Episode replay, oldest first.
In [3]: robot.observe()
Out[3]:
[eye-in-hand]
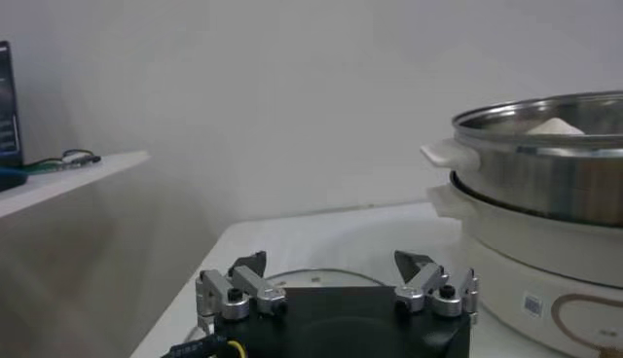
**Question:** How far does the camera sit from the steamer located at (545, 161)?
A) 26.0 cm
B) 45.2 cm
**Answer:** A) 26.0 cm

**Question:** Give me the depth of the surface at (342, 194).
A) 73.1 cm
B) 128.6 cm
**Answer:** A) 73.1 cm

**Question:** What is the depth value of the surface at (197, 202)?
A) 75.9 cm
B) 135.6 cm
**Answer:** A) 75.9 cm

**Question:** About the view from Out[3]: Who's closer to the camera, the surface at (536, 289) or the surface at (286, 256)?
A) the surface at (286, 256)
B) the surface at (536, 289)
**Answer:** B) the surface at (536, 289)

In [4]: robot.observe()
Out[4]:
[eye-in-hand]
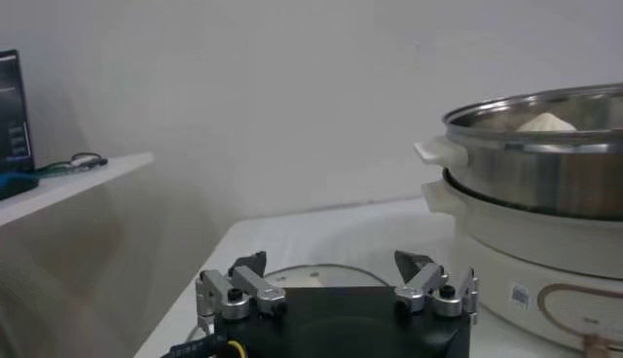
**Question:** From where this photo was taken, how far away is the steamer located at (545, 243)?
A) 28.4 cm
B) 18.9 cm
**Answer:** A) 28.4 cm

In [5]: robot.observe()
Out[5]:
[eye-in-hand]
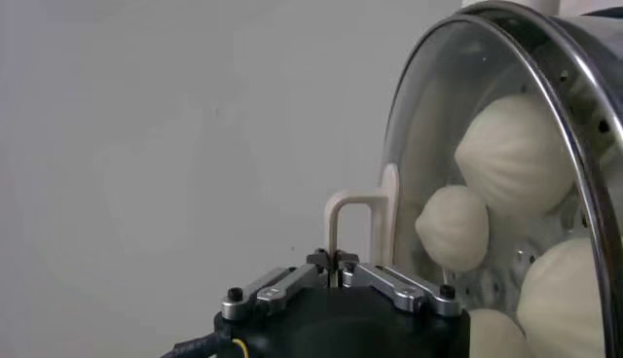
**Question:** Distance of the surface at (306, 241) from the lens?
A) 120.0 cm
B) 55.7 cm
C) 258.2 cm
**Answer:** B) 55.7 cm

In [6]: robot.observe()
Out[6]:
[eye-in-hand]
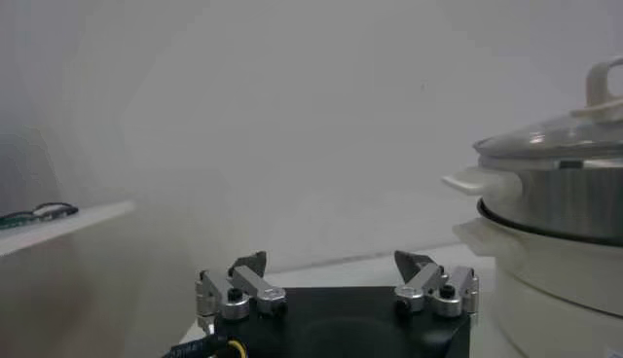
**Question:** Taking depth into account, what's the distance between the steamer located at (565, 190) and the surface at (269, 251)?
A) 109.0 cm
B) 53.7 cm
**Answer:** B) 53.7 cm

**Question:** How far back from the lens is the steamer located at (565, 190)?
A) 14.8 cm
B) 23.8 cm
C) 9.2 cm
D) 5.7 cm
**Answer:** B) 23.8 cm

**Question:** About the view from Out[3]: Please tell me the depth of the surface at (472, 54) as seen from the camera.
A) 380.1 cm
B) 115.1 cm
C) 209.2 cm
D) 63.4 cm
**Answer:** D) 63.4 cm

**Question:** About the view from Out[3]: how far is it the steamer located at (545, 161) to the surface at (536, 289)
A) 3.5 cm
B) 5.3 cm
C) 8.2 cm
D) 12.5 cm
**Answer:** D) 12.5 cm

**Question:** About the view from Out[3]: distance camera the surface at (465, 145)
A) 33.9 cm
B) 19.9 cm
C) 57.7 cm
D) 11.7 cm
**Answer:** A) 33.9 cm

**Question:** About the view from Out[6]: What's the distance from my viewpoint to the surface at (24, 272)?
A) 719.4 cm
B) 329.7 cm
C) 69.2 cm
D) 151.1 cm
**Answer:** C) 69.2 cm

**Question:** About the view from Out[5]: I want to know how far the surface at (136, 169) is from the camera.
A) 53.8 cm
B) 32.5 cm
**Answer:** A) 53.8 cm

